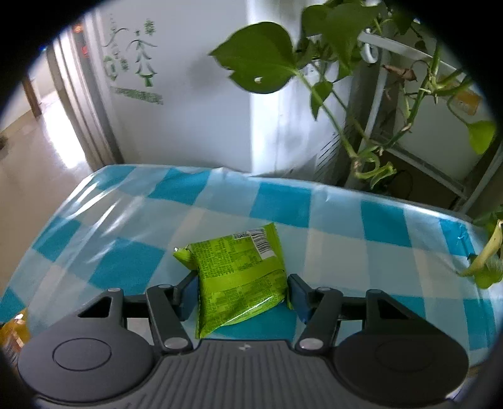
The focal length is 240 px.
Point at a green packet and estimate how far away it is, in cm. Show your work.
Position in the image: (239, 277)
Edges: (199, 290), (285, 266)
Apparent size = √((285 - 199)² + (290 - 266)²) = 89 px
Actual size ≈ 5.1 cm
Distance from the camera = focal length · actual size / apparent size = 240 · 5.1 / 89 = 13.8 cm
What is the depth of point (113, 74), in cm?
32.8
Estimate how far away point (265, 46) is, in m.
0.104
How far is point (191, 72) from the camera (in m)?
0.204
